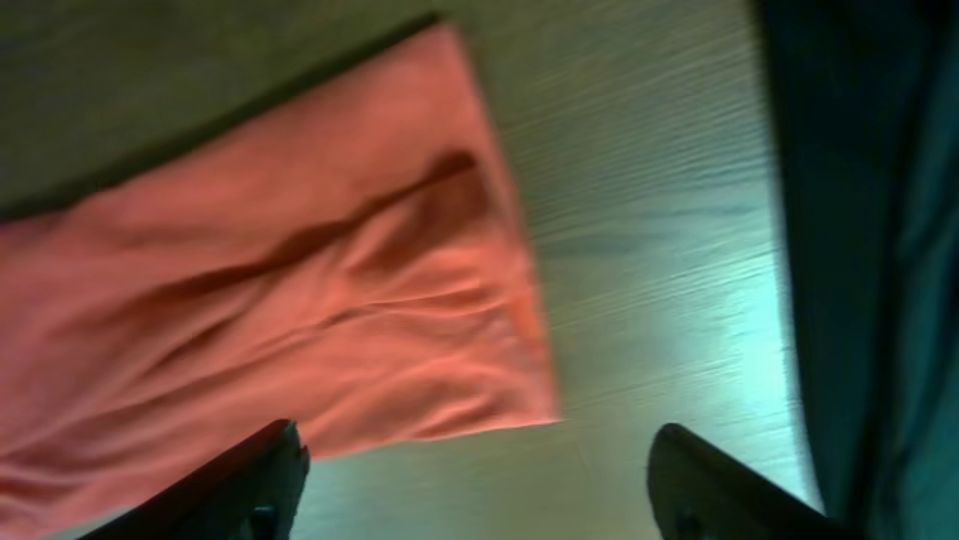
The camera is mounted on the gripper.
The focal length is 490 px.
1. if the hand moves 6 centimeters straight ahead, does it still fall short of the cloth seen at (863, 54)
Yes.
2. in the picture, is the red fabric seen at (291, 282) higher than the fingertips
Yes.
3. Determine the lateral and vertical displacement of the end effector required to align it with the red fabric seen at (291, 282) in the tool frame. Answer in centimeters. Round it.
9 left, 3 down
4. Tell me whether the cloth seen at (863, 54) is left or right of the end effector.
right
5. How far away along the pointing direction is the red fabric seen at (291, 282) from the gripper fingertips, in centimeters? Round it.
13
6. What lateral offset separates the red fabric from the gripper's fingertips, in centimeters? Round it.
9 left
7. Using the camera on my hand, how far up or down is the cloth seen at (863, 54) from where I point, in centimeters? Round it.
7 up
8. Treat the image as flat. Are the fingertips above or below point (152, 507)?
Above.
